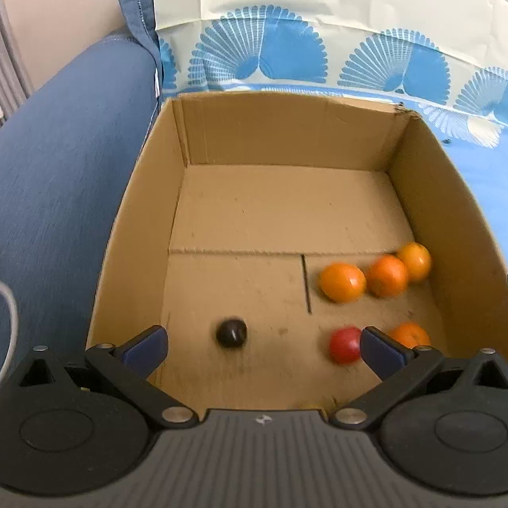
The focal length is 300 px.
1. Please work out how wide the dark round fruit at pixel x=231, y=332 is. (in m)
0.026 meters
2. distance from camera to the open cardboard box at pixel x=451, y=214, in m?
0.238 meters
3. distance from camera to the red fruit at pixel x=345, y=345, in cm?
21.7 centimeters
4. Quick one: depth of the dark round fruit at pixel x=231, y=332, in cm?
22.4 centimeters
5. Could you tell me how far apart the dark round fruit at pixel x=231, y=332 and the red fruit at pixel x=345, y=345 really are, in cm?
8.9 centimeters
